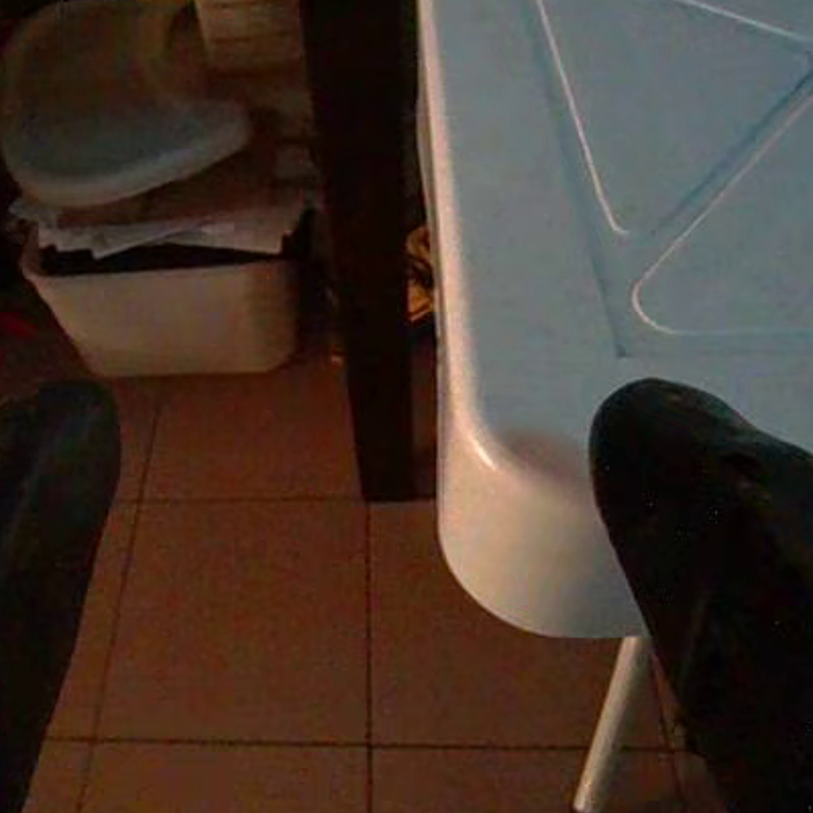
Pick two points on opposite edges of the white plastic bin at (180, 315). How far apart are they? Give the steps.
Actual size ≈ 27.9 cm
Endpoints: (47, 303), (297, 327)
Size in the image = √((297 - 47)² + (327 - 303)²) = 251 px
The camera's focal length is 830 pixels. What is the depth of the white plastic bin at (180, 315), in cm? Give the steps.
Depth = focal length · actual size / size in the image = 830 · 27.9 / 251 = 92.3 cm
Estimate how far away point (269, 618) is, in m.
0.83
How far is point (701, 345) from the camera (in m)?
0.14
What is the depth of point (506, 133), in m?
0.19
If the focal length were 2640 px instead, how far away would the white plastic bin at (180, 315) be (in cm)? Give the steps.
Depth = focal length · actual size / size in the image = 2640 · 27.9 / 251 = 293.5 cm
